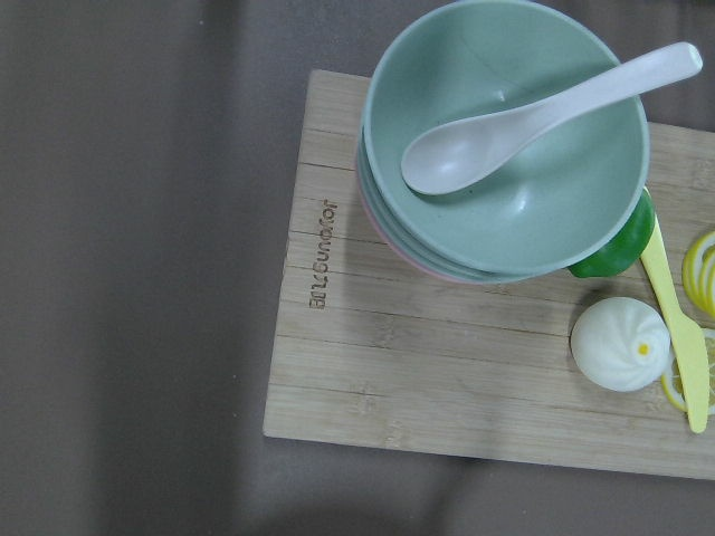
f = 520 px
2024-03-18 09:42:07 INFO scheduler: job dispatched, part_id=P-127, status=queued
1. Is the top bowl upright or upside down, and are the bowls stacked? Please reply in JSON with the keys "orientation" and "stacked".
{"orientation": "upright", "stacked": true}
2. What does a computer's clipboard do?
It temporarily holds copied or cut content so you can paste it elsewhere.
3. How far apart, point to point, are the point at (139, 141) and the wooden board at (448, 370), in cm?
About 25.1cm
4. Kindly provide the distance between the point at (182, 230) and the point at (196, 58). Answer in cm.
About 11.4cm
5. At what distance from the camera does the point at (378, 78) appear, in cm?
About 23.7cm
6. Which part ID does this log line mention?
P-127
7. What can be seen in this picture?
A wooden board on a dark surface holds a stack of bowls with a white spoon in the top one, next to a white bun-shaped item, a yellow knife-like utensil, something green and some yellow lemon-like slices.
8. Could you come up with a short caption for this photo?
Stacked bowls and a white spoon on a wooden board.
